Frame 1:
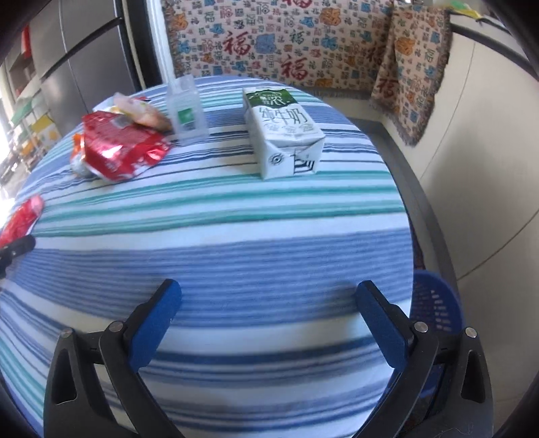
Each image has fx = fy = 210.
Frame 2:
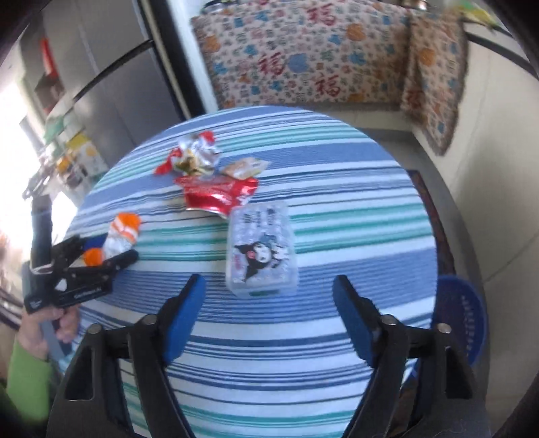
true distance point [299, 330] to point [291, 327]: 0.7 cm
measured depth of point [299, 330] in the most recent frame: 14.6 cm
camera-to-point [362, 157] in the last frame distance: 25.5 cm
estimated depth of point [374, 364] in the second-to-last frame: 7.8 cm
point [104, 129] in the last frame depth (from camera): 96.6 cm
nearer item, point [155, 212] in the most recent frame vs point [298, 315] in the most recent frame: point [298, 315] in the most recent frame
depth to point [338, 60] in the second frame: 62.0 cm
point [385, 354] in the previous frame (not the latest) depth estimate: 6.3 cm
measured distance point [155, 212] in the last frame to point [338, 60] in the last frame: 86.4 cm
